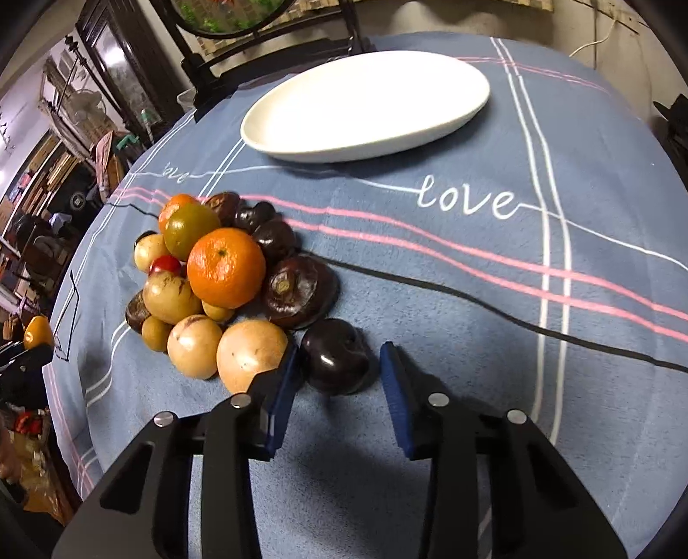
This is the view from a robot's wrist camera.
Operator: Distance from camera: which is greater, the spot at pixel (206, 78) or the spot at pixel (354, 113)? Format: JSON
Robot: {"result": "spot at pixel (206, 78)"}
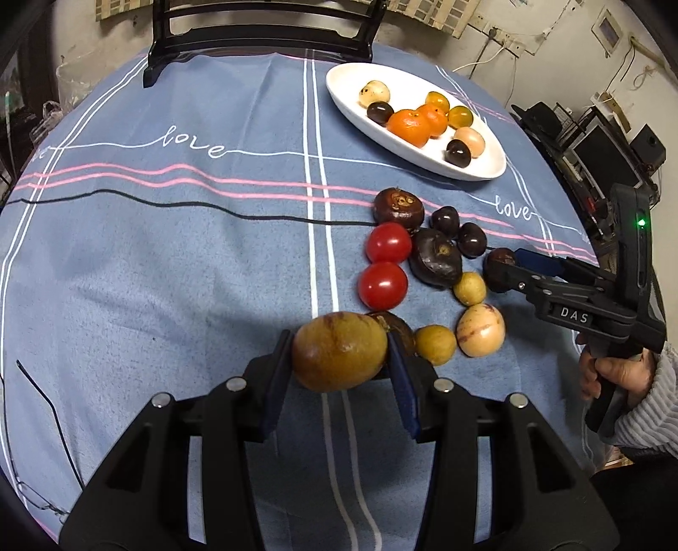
Operator: Distance from camera: which is greater, the spot at pixel (193, 300) or the spot at pixel (241, 232)? Format: JSON
Robot: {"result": "spot at pixel (241, 232)"}
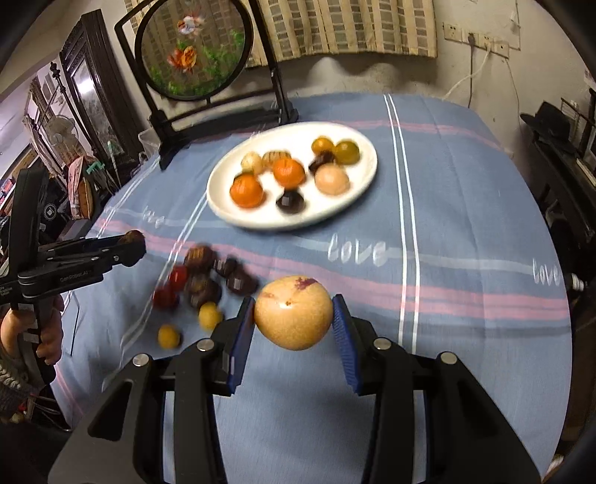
Operator: Distance from camera: which is greater, the spot at pixel (344, 436) or the spot at pixel (422, 336)? Format: JSON
Robot: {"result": "spot at pixel (422, 336)"}
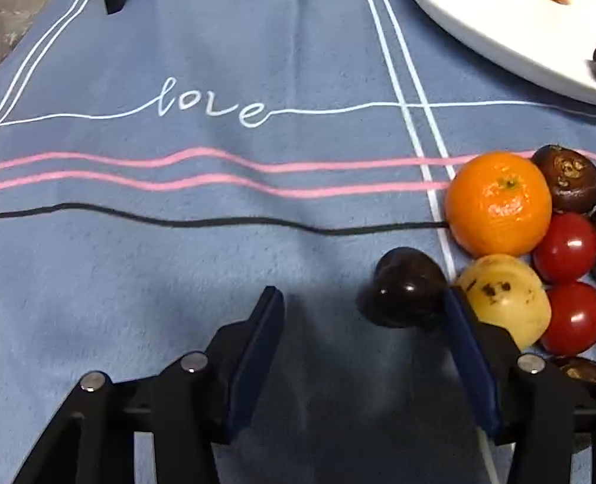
Operator: Distance from camera: which is greater, the spot at pixel (292, 211) or the spot at pixel (582, 429)? Format: JSON
Robot: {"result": "spot at pixel (292, 211)"}
